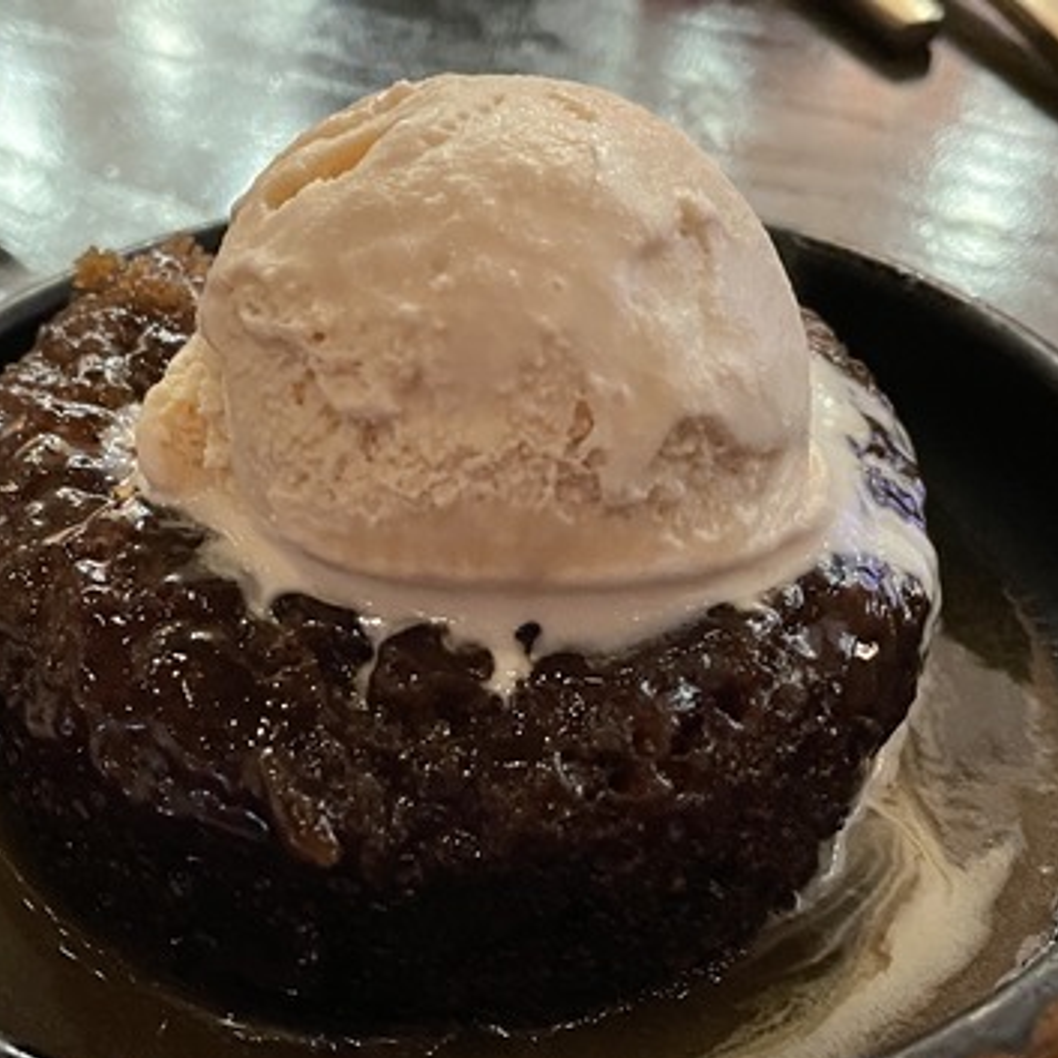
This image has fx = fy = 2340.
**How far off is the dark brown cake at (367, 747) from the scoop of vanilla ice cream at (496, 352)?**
Roughly 3.8 cm.

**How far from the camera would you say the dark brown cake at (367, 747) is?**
Roughly 21.3 cm.

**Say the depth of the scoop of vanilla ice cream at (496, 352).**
Roughly 21.4 cm.

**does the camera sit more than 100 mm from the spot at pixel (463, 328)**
Yes.

